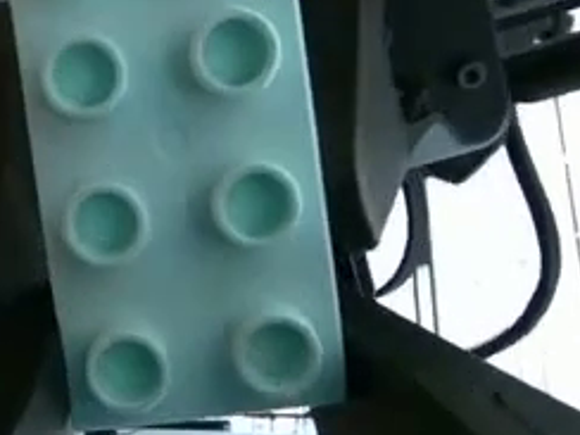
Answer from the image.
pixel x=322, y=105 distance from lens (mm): 111
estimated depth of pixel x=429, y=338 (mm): 89
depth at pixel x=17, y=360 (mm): 74
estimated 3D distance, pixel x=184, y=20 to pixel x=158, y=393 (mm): 41
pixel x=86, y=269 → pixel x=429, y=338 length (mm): 38
